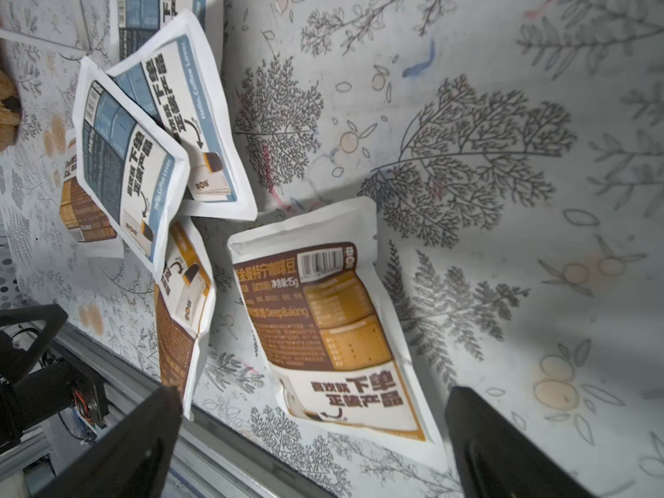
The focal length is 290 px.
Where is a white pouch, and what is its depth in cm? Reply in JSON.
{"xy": [327, 330], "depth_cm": 13.2}
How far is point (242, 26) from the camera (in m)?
0.160
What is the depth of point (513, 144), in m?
0.103
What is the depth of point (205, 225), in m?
0.210
